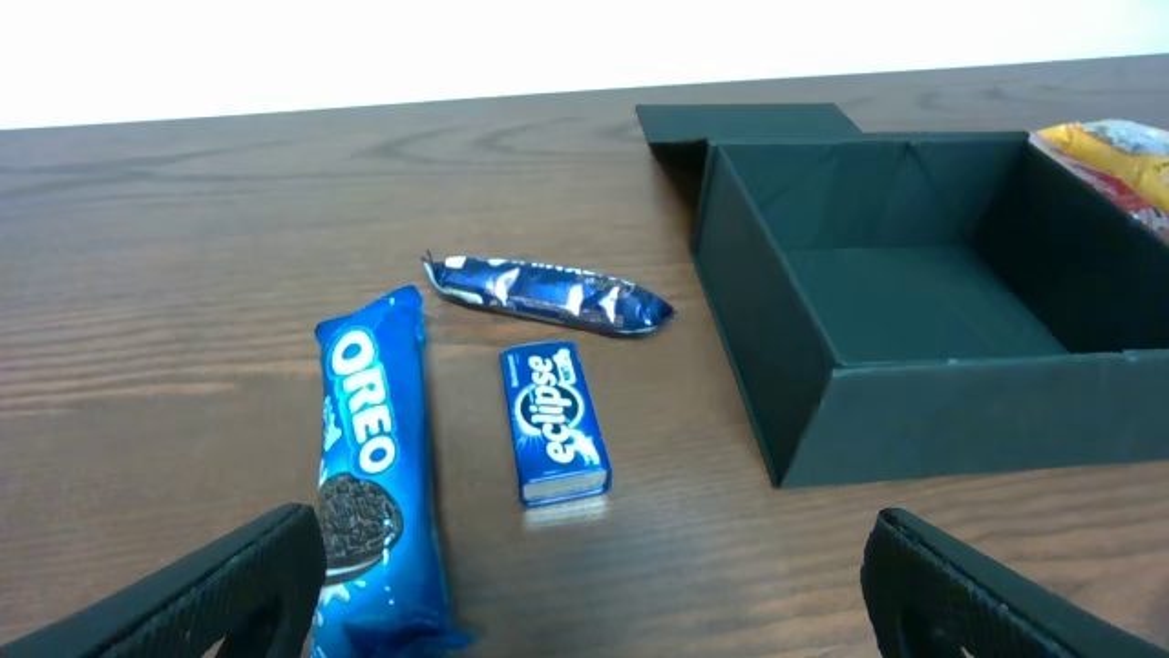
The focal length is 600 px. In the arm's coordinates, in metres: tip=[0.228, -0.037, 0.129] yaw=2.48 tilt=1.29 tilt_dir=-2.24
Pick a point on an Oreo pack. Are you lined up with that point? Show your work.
Oreo pack: pixel (375, 465)
Where the gripper would land if lowered vertically: below the picture
Error right in the picture ≈ -0.077 m
Error up in the picture ≈ 0.083 m
Picture right, in the arm's axes = (cos(yaw), sin(yaw)) = (cos(2.48), sin(2.48)) = (-0.789, 0.614)
Picture up, in the arm's axes = (-sin(yaw), cos(yaw)) = (-0.614, -0.789)
Move = error right × picture right + error up × picture up = -0.077 × (-0.789, 0.614) + 0.083 × (-0.614, -0.789) = (0.010, -0.113) m
Goal = tip + move = (0.228, -0.037) + (0.010, -0.113) = (0.238, -0.150) m
Length of the move = √(0.010² + (-0.113)²) = 0.113 m
Lined up (within 0.02 m)? 0.113 ≥ 0.02, so no
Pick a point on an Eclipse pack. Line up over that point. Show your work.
Eclipse pack: pixel (558, 421)
Where the gripper would land if lowered vertically: below the picture
Error right in the picture ≈ -0.010 m
Error up in the picture ≈ 0.120 m
Picture right, in the arm's axes = (cos(yaw), sin(yaw)) = (cos(2.48), sin(2.48)) = (-0.789, 0.614)
Picture up, in the arm's axes = (-sin(yaw), cos(yaw)) = (-0.614, -0.789)
Move = error right × picture right + error up × picture up = -0.010 × (-0.789, 0.614) + 0.120 × (-0.614, -0.789) = (-0.066, -0.101) m
Goal = tip + move = (0.228, -0.037) + (-0.066, -0.101) = (0.162, -0.138) m
Length of the move = √((-0.066)² + (-0.101)²) = 0.121 m
Already lined up (within 0.02 m)? 0.121 ≥ 0.02, so no
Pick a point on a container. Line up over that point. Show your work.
Container: pixel (914, 311)
Where the gripper would land if lowered vertically: below the picture
Error right in the picture ≈ 0.200 m
Error up in the picture ≈ 0.224 m
Picture right, in the arm's axes = (cos(yaw), sin(yaw)) = (cos(2.48), sin(2.48)) = (-0.789, 0.614)
Picture up, in the arm's axes = (-sin(yaw), cos(yaw)) = (-0.614, -0.789)
Move = error right × picture right + error up × picture up = 0.200 × (-0.789, 0.614) + 0.224 × (-0.614, -0.789) = (-0.295, -0.054) m
Goal = tip + move = (0.228, -0.037) + (-0.295, -0.054) = (-0.067, -0.091) m
Length of the move = √((-0.295)² + (-0.054)²) = 0.300 m
Already lined up (within 0.02 m)? 0.300 ≥ 0.02, so no
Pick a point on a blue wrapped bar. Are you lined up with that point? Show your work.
Blue wrapped bar: pixel (550, 295)
Where the gripper would land if lowered vertically: below the picture
Error right in the picture ≈ -0.018 m
Error up in the picture ≈ 0.207 m
Picture right, in the arm's axes = (cos(yaw), sin(yaw)) = (cos(2.48), sin(2.48)) = (-0.789, 0.614)
Picture up, in the arm's axes = (-sin(yaw), cos(yaw)) = (-0.614, -0.789)
Move = error right × picture right + error up × picture up = -0.018 × (-0.789, 0.614) + 0.207 × (-0.614, -0.789) = (-0.113, -0.174) m
Goal = tip + move = (0.228, -0.037) + (-0.113, -0.174) = (0.115, -0.211) m
Length of the move = √((-0.113)² + (-0.174)²) = 0.207 m
Lined up (within 0.02 m)? 0.207 ≥ 0.02, so no
